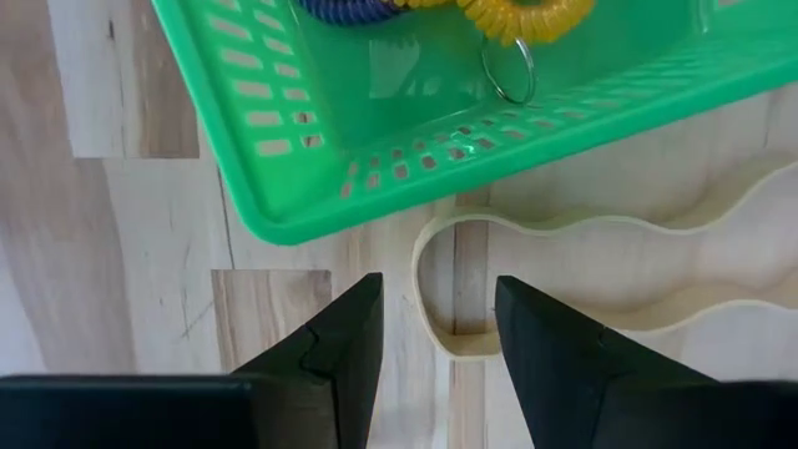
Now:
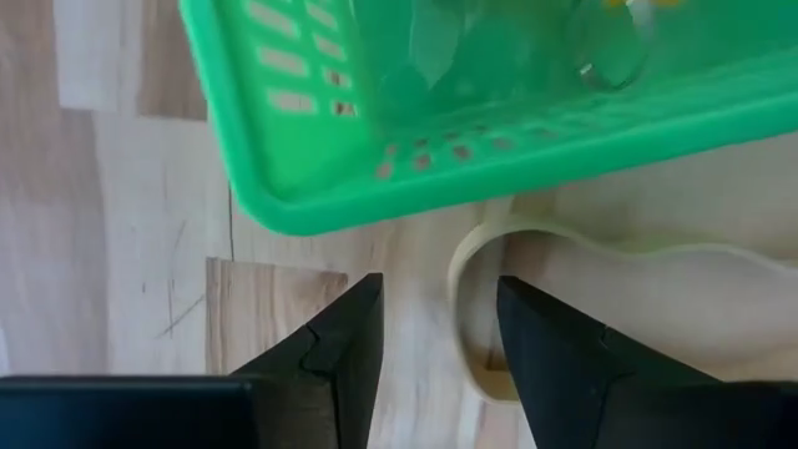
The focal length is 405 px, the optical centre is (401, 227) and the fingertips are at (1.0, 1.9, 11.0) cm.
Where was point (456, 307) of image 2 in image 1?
[419, 285]
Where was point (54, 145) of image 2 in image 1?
[71, 190]
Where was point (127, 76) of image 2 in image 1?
[129, 125]
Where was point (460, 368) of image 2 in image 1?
[430, 336]
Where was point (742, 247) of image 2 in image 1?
[636, 217]
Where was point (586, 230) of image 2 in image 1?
[516, 214]
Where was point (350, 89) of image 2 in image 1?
[316, 122]
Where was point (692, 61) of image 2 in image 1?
[573, 80]
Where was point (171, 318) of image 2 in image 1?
[186, 323]
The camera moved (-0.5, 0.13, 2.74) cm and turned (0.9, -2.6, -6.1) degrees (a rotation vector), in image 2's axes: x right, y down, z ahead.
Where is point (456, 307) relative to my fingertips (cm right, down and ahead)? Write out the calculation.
Match in image 1: (419, 285)
Lens distortion: small
Corrected for the turn = (419, 285) rotated by (-0.9, 2.6, 6.1) degrees = (431, 294)
Disparity in x = 431 - 456 = -25 px
Pixels from centre = 431 - 401 = 30 px
Depth = (focal length * move right - pixels from centre * move ahead) / disparity = (405 * (-0.5) - 30 * 2.74) / (-25) = (-202.5 - 82.2) / (-25) = -284.7 / (-25) = 11.4 cm
Right of the camera = (x - centre x) * depth / focal length = (456 - 401) * 11.4 / 405 = 1.5 cm
Down from the camera = (y - centre y) * depth / focal length = (307 - 227) * 11.4 / 405 = 2.3 cm
From the fingertips = (right, down, depth) - fingertips = (1.5, 2.3, 11.4) - (1.0, 1.9, 11.0) = (0.5, 0.4, 0.4) cm
Between the fingers? yes
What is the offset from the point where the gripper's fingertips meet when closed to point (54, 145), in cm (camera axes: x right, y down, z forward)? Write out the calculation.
Match in image 1: (71, 190)
Lens distortion: small
Corrected for the turn = (71, 190) rotated by (-0.9, 2.6, 6.1) degrees = (106, 165)
Disparity in x = 106 - 54 = 52 px
Pixels from centre = 106 - 401 = -295 px
Depth = (focal length * move right - pixels from centre * move ahead) / disparity = (405 * (-0.5) - (-295) * 2.74) / 52 = (-202.5 - (-808.3)) / 52 = 605.8 / 52 = 11.6 cm
Right of the camera ~ -10.1 cm
Down from the camera ~ -2.4 cm
From the fingertips = (right, down, depth) - fingertips = (-10.1, -2.4, 11.6) - (1.0, 1.9, 11.0) = (-11.1, -4.3, 0.6) cm
Between the fingers? no
